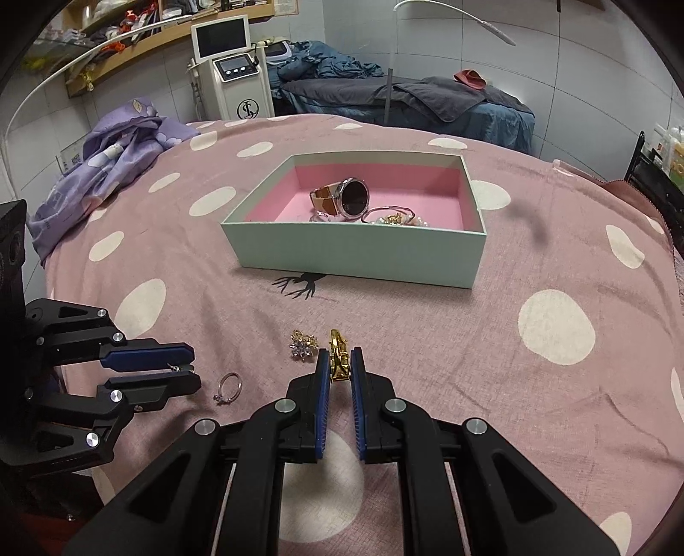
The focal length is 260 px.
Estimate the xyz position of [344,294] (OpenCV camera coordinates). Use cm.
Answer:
(0.2, 0.4, 18.8)

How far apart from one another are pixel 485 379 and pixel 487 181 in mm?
259

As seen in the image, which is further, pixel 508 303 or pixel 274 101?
pixel 274 101

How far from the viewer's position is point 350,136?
0.418 meters

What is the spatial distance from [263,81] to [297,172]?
137.3 cm

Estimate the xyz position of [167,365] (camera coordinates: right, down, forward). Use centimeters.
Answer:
(-10.2, 4.5, 12.4)

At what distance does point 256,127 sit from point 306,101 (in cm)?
109.3

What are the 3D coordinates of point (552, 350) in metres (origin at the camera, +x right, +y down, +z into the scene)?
(0.136, 0.040, 0.126)

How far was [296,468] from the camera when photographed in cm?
10.5

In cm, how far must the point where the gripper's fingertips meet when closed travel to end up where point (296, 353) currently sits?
4.0

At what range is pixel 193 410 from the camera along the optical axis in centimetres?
13.2

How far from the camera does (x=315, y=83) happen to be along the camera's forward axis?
122.1cm

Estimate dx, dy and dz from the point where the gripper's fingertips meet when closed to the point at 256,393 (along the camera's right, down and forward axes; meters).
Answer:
(-0.051, 0.025, 0.011)

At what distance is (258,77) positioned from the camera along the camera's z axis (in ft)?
3.516

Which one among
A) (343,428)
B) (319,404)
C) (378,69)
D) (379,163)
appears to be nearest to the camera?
(319,404)

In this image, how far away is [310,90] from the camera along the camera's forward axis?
1242mm

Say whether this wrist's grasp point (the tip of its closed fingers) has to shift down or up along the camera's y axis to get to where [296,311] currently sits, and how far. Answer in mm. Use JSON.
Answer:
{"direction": "up", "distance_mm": 20}

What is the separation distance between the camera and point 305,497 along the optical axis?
0.093 metres

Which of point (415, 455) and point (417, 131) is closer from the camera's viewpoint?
point (415, 455)

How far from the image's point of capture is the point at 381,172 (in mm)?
273

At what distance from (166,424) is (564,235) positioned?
1.226 feet

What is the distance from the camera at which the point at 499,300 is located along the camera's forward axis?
0.535ft

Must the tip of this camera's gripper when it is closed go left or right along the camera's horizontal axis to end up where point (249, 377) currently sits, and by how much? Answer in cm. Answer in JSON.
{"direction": "left", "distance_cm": 5.7}

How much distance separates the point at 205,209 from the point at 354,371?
301 millimetres

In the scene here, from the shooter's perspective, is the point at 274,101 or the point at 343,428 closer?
the point at 343,428

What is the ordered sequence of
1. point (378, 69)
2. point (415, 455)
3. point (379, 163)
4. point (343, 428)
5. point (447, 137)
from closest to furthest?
point (415, 455)
point (343, 428)
point (379, 163)
point (447, 137)
point (378, 69)

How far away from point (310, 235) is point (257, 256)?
0.058 m
